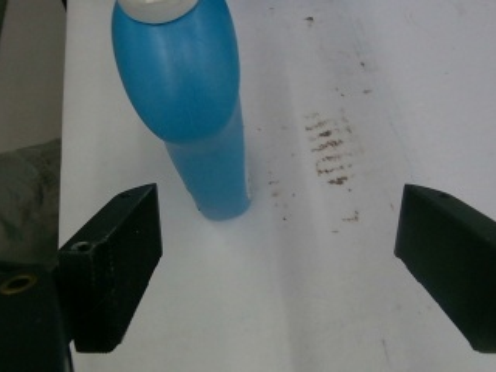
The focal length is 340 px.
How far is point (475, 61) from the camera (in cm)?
32.1
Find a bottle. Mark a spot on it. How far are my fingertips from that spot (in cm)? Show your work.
Where the fingertips would meet: pixel (274, 205), depth ≈ 11.2 cm
Bottle: pixel (186, 86), depth ≈ 13.6 cm
Forward = object depth − fingertip depth = 13.6 − 11.2 = 2.4 cm
Right of the fingertips ≈ -3.3 cm
Down from the fingertips ≈ -4.7 cm
Straight-line distance = √(forward² + right² + down²) = √(2.4² + (-3.3)² + (-4.7)²) = 6.2 cm
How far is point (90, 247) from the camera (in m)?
0.07
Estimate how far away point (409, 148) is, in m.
0.29
